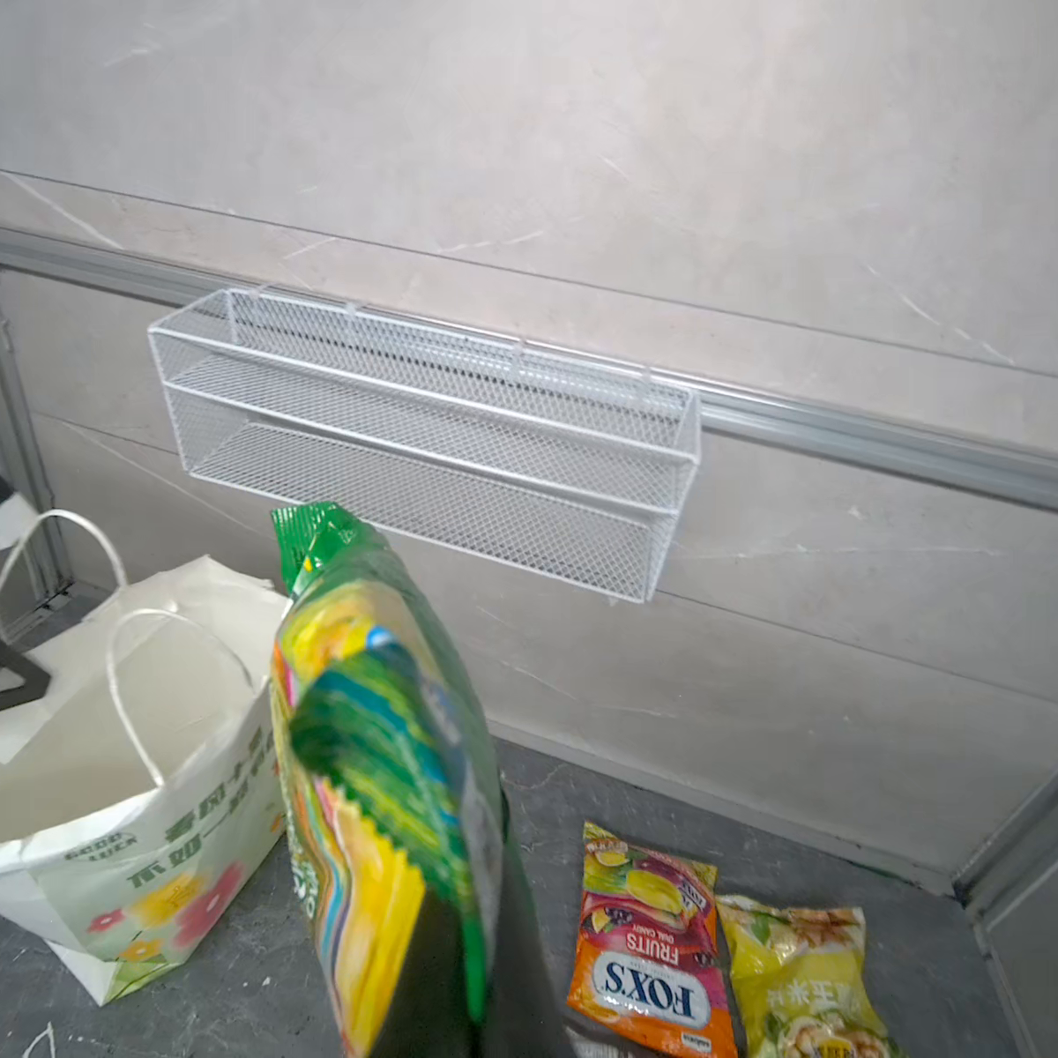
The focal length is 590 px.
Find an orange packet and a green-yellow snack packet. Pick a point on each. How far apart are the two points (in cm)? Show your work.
Orange packet: at (646, 957), depth ≈ 50.9 cm
Green-yellow snack packet: at (799, 953), depth ≈ 50.7 cm
Difference in the image plane ≈ 13.1 cm
Depth difference = 50.9 − 50.7 = 0.2 cm
Total distance = √(difference in the image plane² + depth difference²) = √(13.1² + 0.2²) = 13.1 cm
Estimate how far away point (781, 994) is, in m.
0.486
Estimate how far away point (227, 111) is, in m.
0.502
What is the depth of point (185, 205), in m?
0.551
